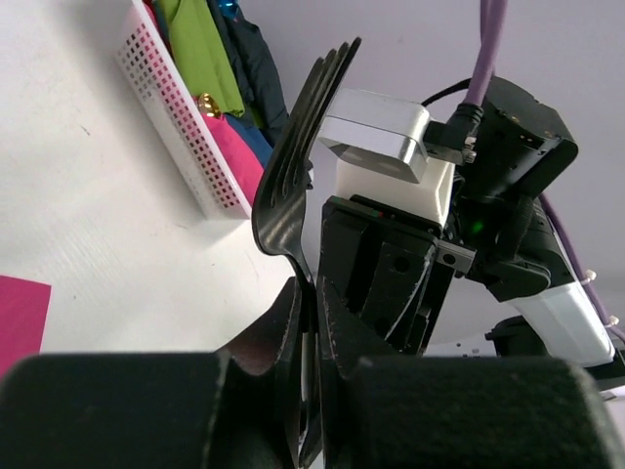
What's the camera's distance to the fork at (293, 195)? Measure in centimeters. 13.9cm
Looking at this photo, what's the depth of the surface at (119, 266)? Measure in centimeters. 44.0cm
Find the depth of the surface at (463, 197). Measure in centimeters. 24.0cm
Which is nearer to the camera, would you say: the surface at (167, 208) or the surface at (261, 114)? The surface at (167, 208)
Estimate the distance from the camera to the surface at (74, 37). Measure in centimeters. 47.6cm
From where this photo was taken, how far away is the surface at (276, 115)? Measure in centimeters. 63.2cm
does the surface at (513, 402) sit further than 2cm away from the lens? Yes
